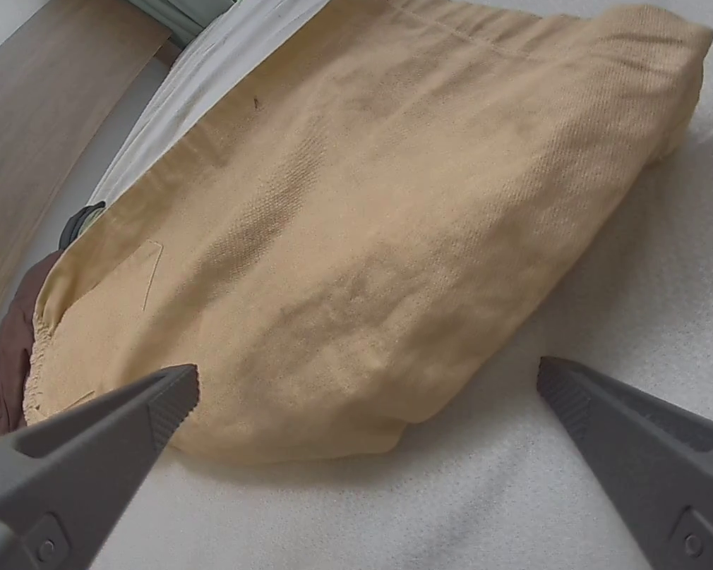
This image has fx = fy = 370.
point (132,458) depth	2.7 inches
depth at point (190,5)	35.4 inches
direct distance point (663,4)–point (319,453)	7.7 inches
point (663,4) range from camera	3.1 inches
